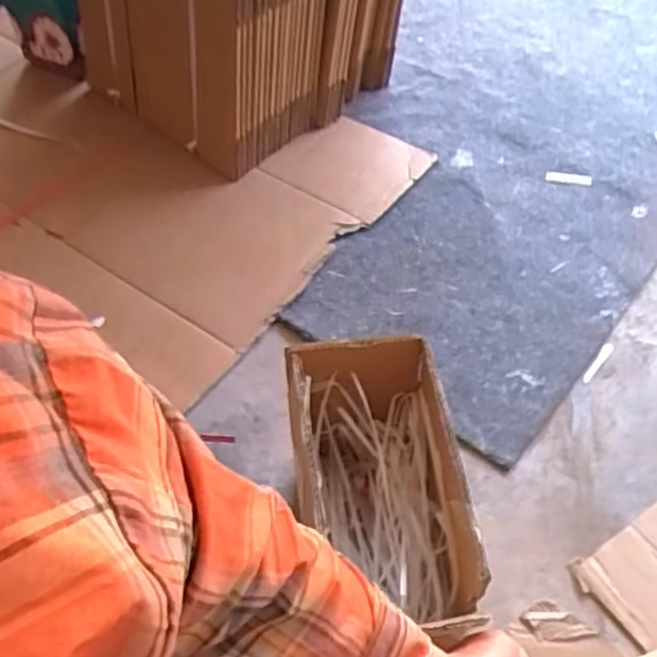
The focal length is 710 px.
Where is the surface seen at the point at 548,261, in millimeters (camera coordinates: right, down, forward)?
(346, -105, 1104)

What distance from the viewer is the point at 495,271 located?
1.087 meters

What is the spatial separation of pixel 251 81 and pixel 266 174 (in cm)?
14.9

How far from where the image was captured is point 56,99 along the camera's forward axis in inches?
53.34

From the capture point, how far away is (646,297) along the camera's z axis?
1.059 m

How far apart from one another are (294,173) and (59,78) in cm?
51.5

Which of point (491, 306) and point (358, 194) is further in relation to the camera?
point (358, 194)

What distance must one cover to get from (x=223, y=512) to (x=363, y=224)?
852 mm

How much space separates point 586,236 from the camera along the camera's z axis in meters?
1.145

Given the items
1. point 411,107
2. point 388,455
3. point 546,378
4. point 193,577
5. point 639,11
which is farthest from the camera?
point 639,11

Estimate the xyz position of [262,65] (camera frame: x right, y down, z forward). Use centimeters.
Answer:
(-10.0, -40.7, 112.9)

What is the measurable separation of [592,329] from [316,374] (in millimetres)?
490

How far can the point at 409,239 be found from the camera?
112.6cm

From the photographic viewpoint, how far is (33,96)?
137.7cm

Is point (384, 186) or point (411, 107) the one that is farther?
point (411, 107)

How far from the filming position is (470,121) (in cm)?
133.0

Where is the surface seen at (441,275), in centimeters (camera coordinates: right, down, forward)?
(17.5, -8.1, 109.2)

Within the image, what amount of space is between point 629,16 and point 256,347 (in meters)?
1.204

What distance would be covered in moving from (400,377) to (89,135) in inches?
34.67

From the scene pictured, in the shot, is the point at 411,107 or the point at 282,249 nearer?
the point at 282,249

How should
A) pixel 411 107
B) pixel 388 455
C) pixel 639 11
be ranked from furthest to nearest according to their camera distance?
1. pixel 639 11
2. pixel 411 107
3. pixel 388 455

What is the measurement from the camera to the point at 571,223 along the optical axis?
1.163 m

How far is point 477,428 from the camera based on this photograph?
2.992 feet
